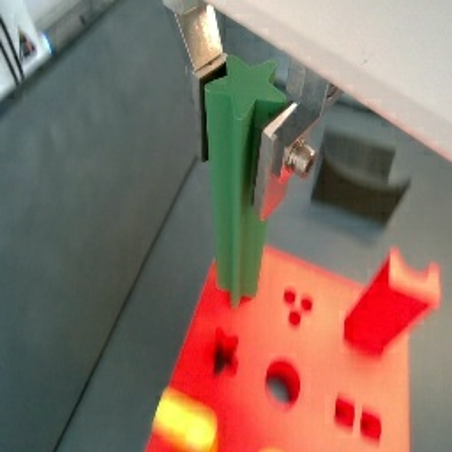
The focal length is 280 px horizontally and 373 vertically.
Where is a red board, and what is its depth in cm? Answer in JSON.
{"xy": [343, 398], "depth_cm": 27.6}
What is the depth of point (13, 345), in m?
0.276
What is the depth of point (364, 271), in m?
0.399
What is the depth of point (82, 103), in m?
0.359
